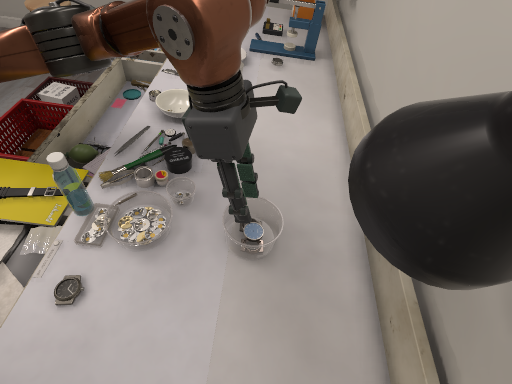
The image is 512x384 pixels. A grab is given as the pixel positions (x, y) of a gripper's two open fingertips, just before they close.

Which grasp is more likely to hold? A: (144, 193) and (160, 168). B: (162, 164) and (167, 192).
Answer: A

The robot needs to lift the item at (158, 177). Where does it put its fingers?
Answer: [[147, 191], [156, 170]]

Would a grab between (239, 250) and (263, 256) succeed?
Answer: No

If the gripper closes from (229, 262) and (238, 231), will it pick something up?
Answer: Yes

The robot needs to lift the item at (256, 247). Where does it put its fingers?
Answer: [[250, 242], [253, 264]]

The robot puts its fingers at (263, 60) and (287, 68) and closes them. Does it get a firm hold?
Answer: Yes

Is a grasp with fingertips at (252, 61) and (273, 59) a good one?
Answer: No

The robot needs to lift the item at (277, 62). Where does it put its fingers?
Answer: [[267, 64], [287, 63]]

